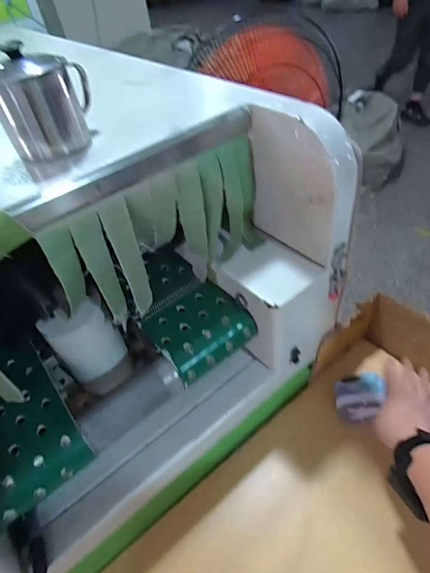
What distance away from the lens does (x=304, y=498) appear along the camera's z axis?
591 millimetres

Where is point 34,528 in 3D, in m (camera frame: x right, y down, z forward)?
(-0.238, 0.318, 0.486)

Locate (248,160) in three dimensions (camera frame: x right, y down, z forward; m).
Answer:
(0.047, -0.180, 0.522)

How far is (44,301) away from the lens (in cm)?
55.2

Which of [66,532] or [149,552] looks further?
[149,552]

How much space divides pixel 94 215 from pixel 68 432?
0.887ft

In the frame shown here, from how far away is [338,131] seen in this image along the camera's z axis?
0.43 metres

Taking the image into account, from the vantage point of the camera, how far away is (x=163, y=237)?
561 mm

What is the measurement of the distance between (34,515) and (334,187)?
22.80 inches

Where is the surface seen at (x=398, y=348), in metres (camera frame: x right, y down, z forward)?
(0.362, 0.122, 0.727)

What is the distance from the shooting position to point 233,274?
0.55 meters

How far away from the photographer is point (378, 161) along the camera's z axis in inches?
89.29

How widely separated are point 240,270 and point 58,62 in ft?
1.10

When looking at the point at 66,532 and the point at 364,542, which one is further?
the point at 364,542

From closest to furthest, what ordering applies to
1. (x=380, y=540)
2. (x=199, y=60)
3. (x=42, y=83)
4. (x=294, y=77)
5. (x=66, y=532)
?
1. (x=42, y=83)
2. (x=66, y=532)
3. (x=380, y=540)
4. (x=199, y=60)
5. (x=294, y=77)

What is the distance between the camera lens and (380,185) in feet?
7.79

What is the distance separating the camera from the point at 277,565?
1.752 ft

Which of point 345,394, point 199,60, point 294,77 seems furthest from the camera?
point 294,77

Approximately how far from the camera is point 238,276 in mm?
541

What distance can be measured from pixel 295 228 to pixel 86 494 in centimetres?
48.5

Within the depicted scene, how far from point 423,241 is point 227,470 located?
194.0 centimetres

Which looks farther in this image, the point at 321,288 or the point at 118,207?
the point at 321,288

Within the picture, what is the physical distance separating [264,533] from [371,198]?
2.28m
